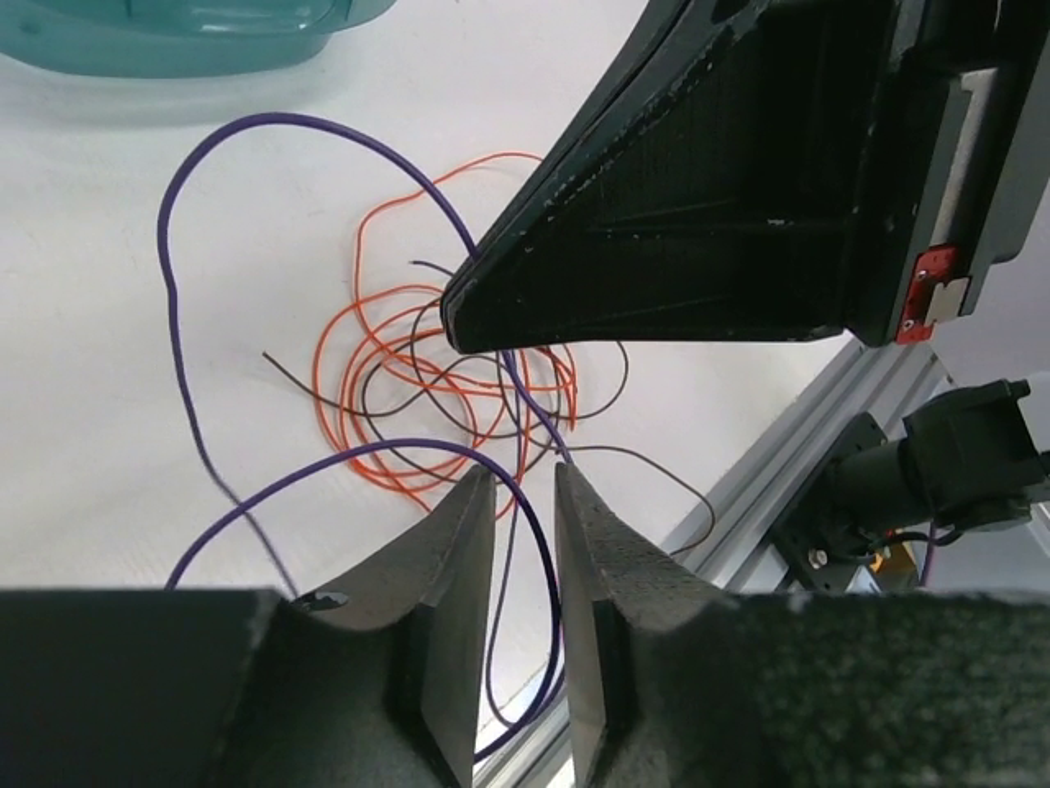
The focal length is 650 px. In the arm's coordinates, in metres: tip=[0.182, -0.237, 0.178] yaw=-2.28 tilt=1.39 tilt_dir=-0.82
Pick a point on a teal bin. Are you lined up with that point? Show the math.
Teal bin: pixel (74, 36)
Going straight down, the gripper lands at: (330, 597)
Error right in the picture ≈ -0.150 m
Error up in the picture ≈ 0.209 m
Picture right, in the arm's axes = (cos(yaw), sin(yaw)) = (cos(-2.28), sin(-2.28)) = (-0.651, -0.759)
Picture up, in the arm's axes = (-sin(yaw), cos(yaw)) = (0.759, -0.651)
Move = error right × picture right + error up × picture up = -0.150 × (-0.651, -0.759) + 0.209 × (0.759, -0.651) = (0.256, -0.022) m
Target = tip + move = (0.182, -0.237) + (0.256, -0.022) = (0.438, -0.259) m
Length of the move = √(0.256² + (-0.022)²) = 0.257 m
Lined up (within 0.02 m)? 0.257 ≥ 0.02, so no
